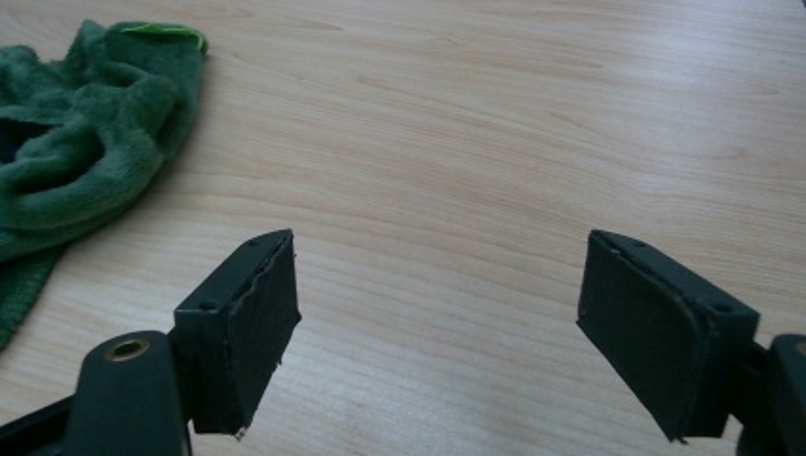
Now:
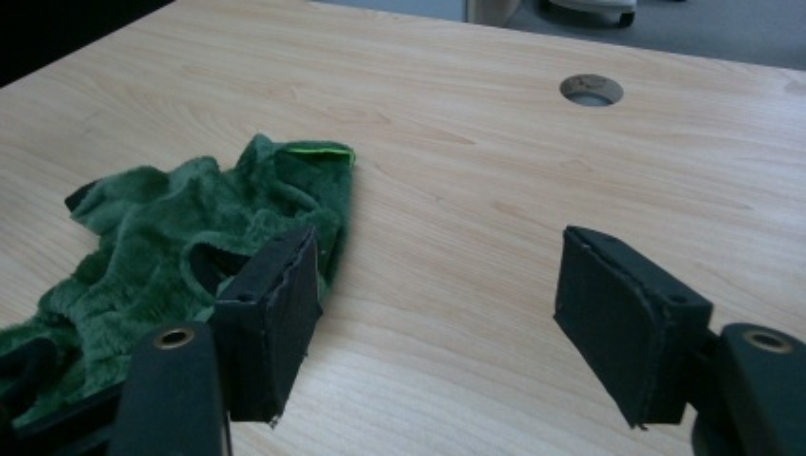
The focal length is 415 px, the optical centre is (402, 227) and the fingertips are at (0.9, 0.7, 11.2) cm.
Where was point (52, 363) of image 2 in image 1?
out of view
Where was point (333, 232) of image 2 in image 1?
[168, 101]
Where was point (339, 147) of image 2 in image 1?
[181, 26]
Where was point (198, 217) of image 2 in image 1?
[6, 104]
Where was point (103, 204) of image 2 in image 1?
out of view
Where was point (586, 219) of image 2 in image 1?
[451, 85]
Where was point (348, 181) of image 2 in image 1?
[197, 63]
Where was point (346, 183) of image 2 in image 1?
[193, 63]
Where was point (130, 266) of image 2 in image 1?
out of view
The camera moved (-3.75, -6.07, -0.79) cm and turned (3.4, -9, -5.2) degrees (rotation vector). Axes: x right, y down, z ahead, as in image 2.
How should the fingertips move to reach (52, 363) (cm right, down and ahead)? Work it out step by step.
In image 1: out of view, so can't triangulate
Estimated depth ≈ 19.2 cm
Right of the camera ≈ -16.4 cm
Down from the camera ≈ 6.4 cm
Offset = (right, down, depth) − fingertips = (-16.4, 6.4, 19.2) − (0.9, 0.7, 11.2) = (-17.3, 5.7, 8.0) cm
Between the fingers? no
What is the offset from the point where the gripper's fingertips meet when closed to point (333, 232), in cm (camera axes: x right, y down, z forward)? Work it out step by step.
In image 1: (168, 101)
Lens distortion: small
Without the rotation = (168, 101) rotated by (-3.4, 9, 5.2) degrees = (260, 119)
Disparity in y = 119 − 232 = -113 px
Pixels from centre = 119 − 227 = -108 px
Depth = (focal length × move down − pixels from centre × move ahead) / disparity = (415 × (-6.07) − (-108) × (-0.79)) / (-113) = (-2519.05 − 85.32) / (-113) = -2604.37 / (-113) = 23.0 cm
Right of the camera = (x − centre x) × depth / focal length = (333 − 402) × 23.0 / 415 = -3.8 cm
Down from the camera = (y − centre y) × depth / focal length = (232 − 227) × 23.0 / 415 = 0.3 cm
Offset = (right, down, depth) − fingertips = (-3.8, 0.3, 23.0) − (0.9, 0.7, 11.2) = (-4.7, -0.4, 11.8) cm
Between the fingers? no
